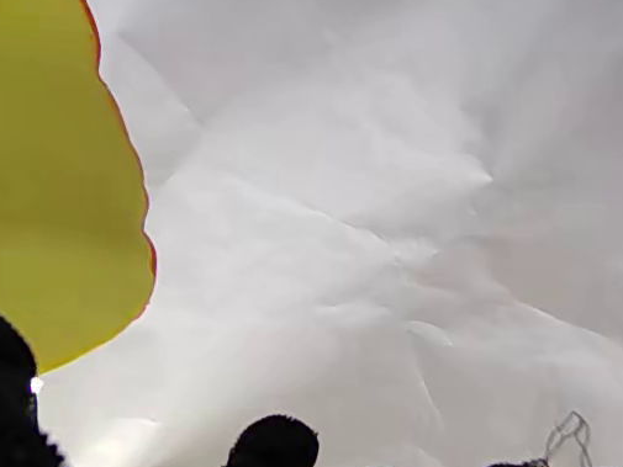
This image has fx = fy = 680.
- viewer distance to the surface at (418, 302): 882 millimetres
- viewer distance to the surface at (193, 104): 921 millimetres
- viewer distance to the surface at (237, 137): 907 millimetres
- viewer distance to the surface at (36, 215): 243 millimetres
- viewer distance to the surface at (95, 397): 1101 millimetres
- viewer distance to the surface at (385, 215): 898 millimetres
